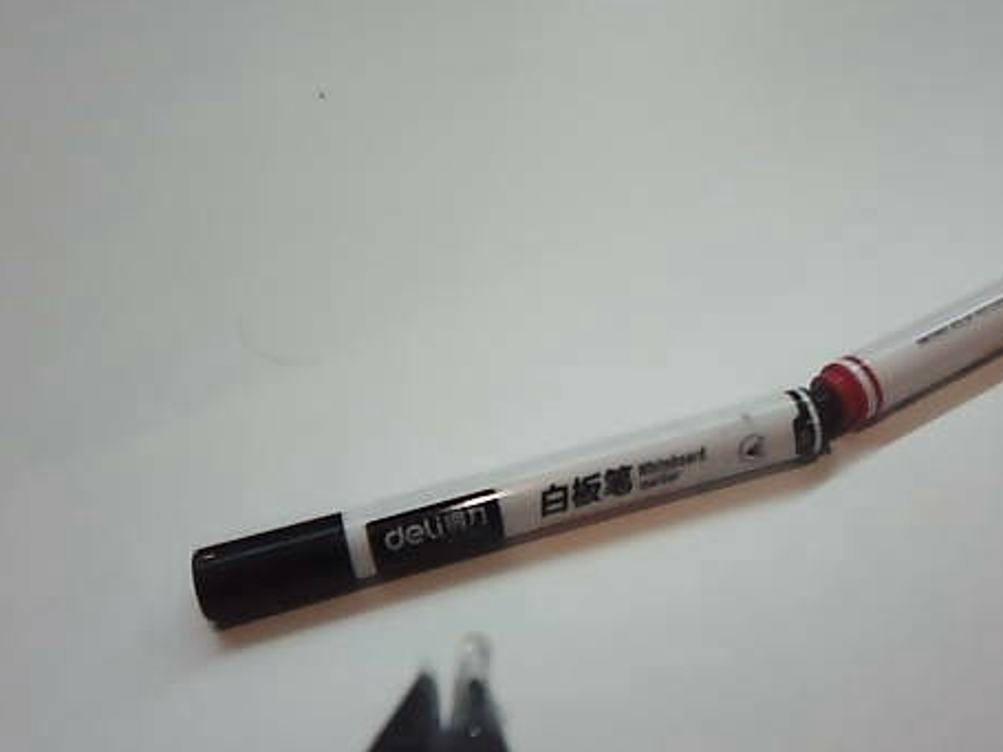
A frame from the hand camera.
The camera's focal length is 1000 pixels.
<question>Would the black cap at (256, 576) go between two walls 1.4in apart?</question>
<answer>yep</answer>
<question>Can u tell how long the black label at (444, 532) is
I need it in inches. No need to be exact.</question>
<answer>1in.</answer>
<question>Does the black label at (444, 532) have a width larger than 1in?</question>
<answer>nope</answer>
